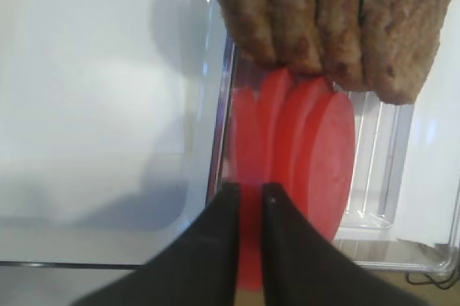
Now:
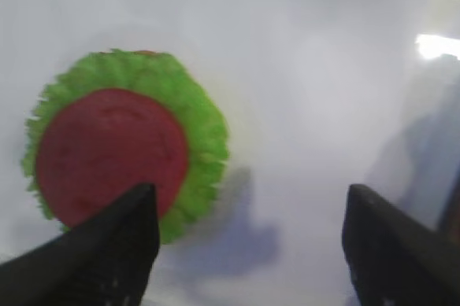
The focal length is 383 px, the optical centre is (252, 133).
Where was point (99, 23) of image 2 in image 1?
out of view
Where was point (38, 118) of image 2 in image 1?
out of view
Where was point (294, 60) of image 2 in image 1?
out of view
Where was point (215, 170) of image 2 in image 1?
out of view
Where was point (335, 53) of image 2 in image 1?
out of view
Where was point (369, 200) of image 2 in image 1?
on the gripper
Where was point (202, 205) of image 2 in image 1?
out of view
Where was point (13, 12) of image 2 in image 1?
out of view
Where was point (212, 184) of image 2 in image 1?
out of view
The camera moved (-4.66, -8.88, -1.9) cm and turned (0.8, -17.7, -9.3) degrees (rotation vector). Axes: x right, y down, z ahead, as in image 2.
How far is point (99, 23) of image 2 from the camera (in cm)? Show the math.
In image 1: out of view, so can't triangulate
Depth ≈ 23.0 cm
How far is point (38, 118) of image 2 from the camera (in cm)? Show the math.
In image 1: out of view, so can't triangulate
Depth ≈ 21.9 cm
